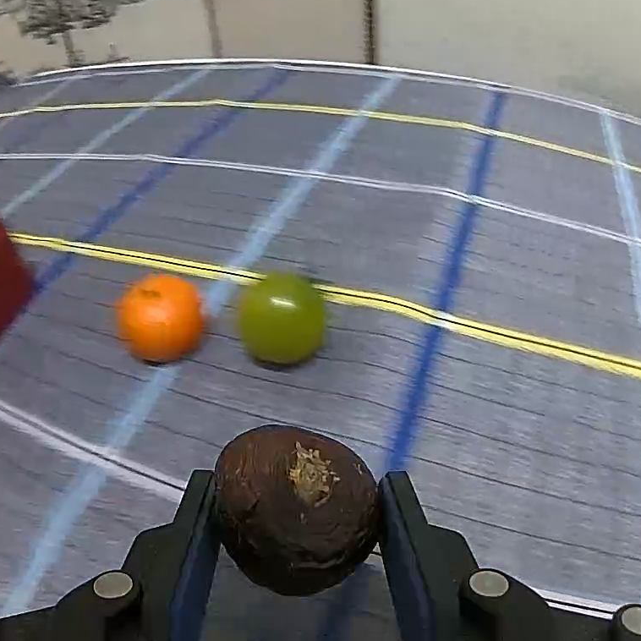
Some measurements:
If the blue plaid-covered worktop at x=555, y=454 were pushed straight toward the small orange mandarin at x=161, y=319, which way would it move from the camera's view, left or right?
a: right
b: left
Answer: b
In top-left-origin pixel coordinates, would checking whether the y of the small orange mandarin at x=161, y=319 is below the y of the dark brown round fruit at x=296, y=509 numerically return true?
a: no
b: yes
Answer: b
If the blue plaid-covered worktop at x=555, y=454 is nudged a bit to the right in the camera view, does the horizontal gap between it and the small orange mandarin at x=161, y=319 shrink?
a: no
b: yes
Answer: a
Would the dark brown round fruit at x=296, y=509 need a longer hook than the blue plaid-covered worktop at x=555, y=454 to pull it in to the camera?
a: yes
b: no
Answer: b
